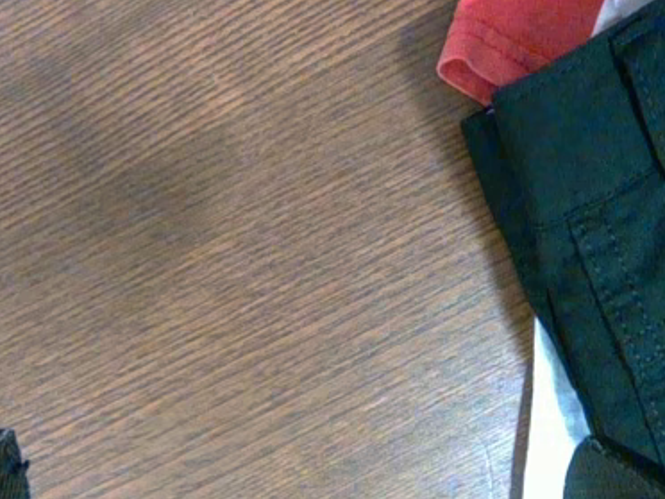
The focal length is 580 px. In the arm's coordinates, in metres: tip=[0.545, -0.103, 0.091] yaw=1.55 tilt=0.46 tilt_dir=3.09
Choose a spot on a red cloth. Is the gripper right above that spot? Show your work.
Red cloth: at (535, 2)
Going straight down, the gripper lands at: (292, 365)
Error right in the image ≈ 0.075 m
Error up in the image ≈ 0.116 m
Image right, in the arm's axes = (cos(yaw), sin(yaw)) = (cos(1.55), sin(1.55)) = (0.021, 1.000)
Image up, in the arm's axes = (-sin(yaw), cos(yaw)) = (-1.000, 0.021)
Move = error right × image right + error up × image up = 0.075 × (0.021, 1.000) + 0.116 × (-1.000, 0.021) = (-0.114, 0.077) m
Goal = tip + move = (0.545, -0.103) + (-0.114, 0.077) = (0.431, -0.026) m
Distance to move = √((-0.114)² + 0.077²) = 0.138 m
Lined up (within 0.02 m)? 0.138 ≥ 0.02, so no
